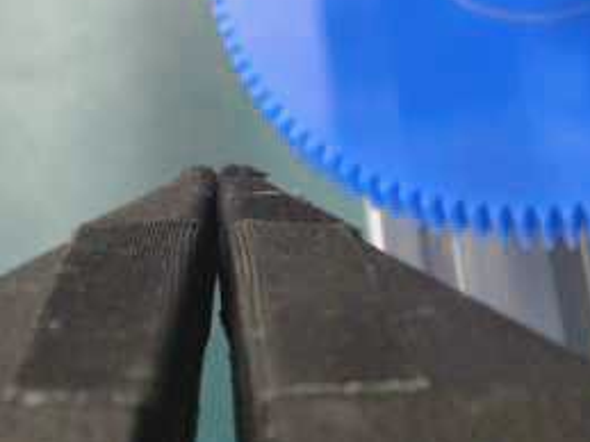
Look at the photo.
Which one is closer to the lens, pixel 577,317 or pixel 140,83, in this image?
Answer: Pixel 577,317
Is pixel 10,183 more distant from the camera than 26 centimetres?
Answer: Yes
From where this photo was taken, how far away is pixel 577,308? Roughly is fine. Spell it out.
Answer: Thirty-six centimetres
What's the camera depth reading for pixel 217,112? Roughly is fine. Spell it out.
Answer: Forty-one centimetres
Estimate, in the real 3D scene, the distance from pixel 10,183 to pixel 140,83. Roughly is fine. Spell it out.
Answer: Five centimetres
